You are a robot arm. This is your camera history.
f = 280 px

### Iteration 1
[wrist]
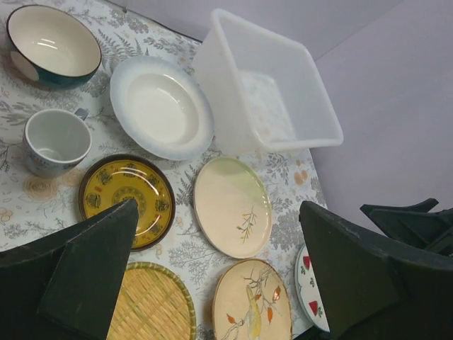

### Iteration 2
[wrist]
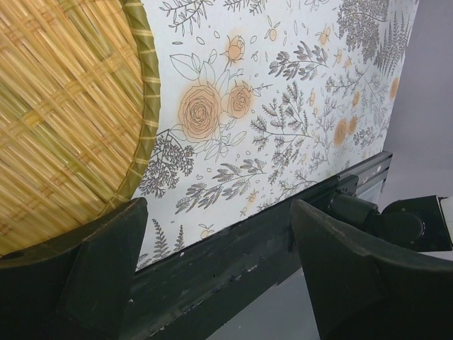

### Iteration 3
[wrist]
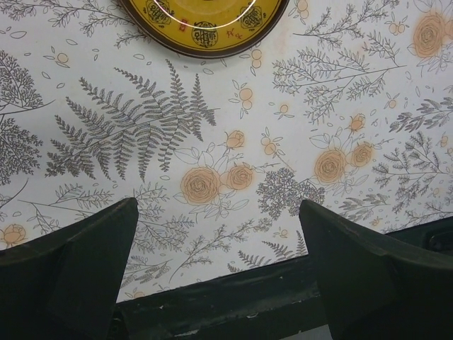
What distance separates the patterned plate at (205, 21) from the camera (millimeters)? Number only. 231
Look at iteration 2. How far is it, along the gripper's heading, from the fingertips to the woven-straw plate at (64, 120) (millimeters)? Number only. 17
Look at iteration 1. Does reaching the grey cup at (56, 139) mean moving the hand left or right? left
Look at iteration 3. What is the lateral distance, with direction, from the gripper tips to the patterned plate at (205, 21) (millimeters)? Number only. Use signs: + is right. -12
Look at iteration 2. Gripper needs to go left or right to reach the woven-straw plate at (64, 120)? left
